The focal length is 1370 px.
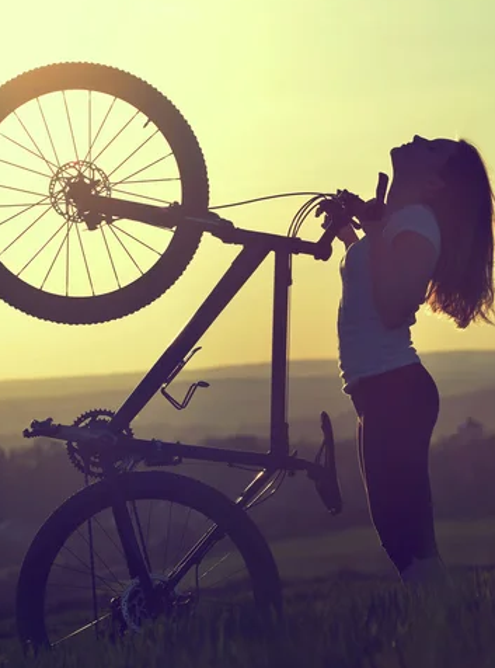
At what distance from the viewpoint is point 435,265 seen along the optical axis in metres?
6.20

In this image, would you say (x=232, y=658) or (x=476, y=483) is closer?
(x=232, y=658)

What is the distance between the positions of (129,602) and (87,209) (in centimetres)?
180

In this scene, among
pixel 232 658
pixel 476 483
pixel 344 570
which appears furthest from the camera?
pixel 476 483

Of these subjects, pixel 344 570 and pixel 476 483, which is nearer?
pixel 344 570

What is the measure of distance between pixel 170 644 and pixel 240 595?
664 mm

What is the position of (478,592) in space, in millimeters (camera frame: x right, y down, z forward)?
(977, 1093, 5843)

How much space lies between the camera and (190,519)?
609cm

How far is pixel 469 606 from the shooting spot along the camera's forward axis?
5.60 meters

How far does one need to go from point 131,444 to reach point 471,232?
1.83m

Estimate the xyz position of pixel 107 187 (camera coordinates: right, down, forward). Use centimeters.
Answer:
(-66, -69, 643)

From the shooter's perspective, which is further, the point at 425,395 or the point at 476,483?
the point at 476,483

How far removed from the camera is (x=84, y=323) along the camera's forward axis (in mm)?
6443

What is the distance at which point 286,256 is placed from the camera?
21.2ft

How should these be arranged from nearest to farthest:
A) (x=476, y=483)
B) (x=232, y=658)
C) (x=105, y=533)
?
(x=232, y=658) < (x=105, y=533) < (x=476, y=483)

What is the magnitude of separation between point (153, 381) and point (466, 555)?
4341 millimetres

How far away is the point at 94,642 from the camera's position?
18.7 ft

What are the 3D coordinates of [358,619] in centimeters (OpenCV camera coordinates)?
(45, 115, 557)

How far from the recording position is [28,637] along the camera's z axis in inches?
236

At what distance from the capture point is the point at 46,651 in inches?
219

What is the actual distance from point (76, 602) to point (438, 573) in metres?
1.77

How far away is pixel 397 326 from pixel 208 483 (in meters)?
1.10

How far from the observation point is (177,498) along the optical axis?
6.03 meters
